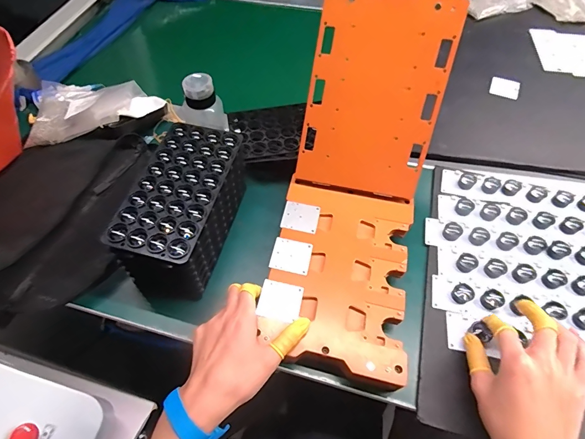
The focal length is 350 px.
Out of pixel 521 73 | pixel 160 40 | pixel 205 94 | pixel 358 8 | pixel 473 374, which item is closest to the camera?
pixel 473 374

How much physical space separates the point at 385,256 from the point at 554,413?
20.5 centimetres

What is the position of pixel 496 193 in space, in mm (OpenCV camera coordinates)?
(293, -37, 536)

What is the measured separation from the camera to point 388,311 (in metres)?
0.409

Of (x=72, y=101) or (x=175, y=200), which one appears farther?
(x=72, y=101)

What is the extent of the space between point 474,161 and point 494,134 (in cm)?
7.7

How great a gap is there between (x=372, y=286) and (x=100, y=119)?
48.4 centimetres

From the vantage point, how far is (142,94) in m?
0.604

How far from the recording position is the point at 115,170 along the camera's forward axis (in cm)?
49.3

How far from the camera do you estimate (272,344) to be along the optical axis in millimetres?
367

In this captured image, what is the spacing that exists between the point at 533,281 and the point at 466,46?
0.487 metres

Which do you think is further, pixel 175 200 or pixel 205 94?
pixel 205 94

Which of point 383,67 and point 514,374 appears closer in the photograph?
point 514,374

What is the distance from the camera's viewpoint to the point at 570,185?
21.40 inches

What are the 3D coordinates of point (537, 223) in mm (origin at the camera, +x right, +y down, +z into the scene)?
(329, 6, 507)

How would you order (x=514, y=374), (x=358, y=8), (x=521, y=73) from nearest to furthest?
(x=514, y=374) < (x=358, y=8) < (x=521, y=73)

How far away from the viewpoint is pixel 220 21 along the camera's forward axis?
0.906 m

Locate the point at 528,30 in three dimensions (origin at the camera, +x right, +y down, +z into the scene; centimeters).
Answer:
(46.9, -38.0, 74.8)

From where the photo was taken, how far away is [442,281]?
461 millimetres

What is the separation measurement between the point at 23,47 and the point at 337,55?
27.18 inches

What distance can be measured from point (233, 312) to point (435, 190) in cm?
35.1

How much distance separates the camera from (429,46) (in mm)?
423

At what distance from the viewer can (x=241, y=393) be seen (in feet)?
1.097
